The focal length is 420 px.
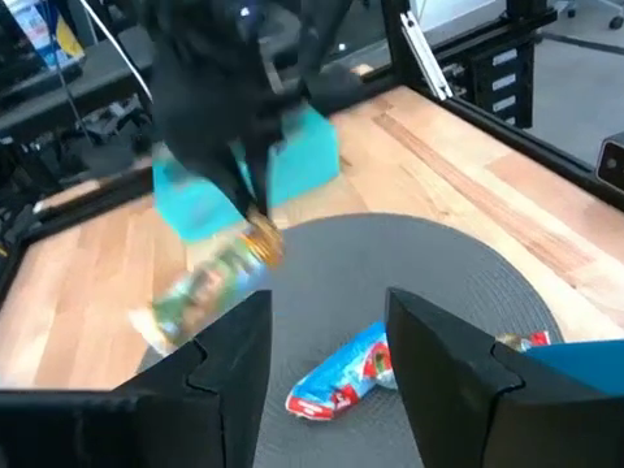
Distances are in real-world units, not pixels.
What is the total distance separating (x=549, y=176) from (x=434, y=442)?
453 mm

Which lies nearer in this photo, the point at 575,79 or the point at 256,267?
the point at 256,267

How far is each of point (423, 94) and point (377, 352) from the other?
508 mm

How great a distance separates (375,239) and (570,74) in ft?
7.427

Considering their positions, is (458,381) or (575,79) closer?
(458,381)

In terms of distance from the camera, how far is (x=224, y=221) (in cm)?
56.3

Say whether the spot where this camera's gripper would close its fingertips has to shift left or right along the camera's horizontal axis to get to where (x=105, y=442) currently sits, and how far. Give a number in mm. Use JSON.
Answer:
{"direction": "left", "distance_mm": 23}

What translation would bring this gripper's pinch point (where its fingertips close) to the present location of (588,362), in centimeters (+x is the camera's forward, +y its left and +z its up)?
(13.4, -15.1, -5.2)

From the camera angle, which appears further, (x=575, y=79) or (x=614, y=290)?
(x=575, y=79)

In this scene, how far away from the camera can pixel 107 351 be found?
0.450 m

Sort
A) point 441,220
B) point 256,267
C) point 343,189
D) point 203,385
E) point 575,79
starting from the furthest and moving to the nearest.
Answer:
point 575,79 > point 343,189 > point 441,220 > point 256,267 > point 203,385

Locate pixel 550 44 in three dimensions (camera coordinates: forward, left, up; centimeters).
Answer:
(250.1, -138.1, 109.8)

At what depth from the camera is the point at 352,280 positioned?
16.75 inches

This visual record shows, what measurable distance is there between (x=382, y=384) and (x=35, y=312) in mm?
489

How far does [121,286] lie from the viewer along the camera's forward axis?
21.05 inches

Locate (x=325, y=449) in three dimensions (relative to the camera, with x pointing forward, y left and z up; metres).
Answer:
(0.304, -0.010, -0.157)

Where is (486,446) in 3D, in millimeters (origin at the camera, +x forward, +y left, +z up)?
(63, -26, -32)

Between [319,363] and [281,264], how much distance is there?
5.62 inches

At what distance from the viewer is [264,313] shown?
0.294ft

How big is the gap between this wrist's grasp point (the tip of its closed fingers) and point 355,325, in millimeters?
281

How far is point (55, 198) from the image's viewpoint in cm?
80.4

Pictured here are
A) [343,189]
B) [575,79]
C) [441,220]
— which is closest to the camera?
[441,220]

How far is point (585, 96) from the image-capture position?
6.511ft

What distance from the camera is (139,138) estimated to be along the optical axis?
0.880ft

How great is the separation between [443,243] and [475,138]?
0.201 meters

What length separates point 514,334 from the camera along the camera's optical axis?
1.075 ft

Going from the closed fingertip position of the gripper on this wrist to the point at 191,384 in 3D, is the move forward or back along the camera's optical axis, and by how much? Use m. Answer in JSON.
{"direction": "back", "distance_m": 0.050}
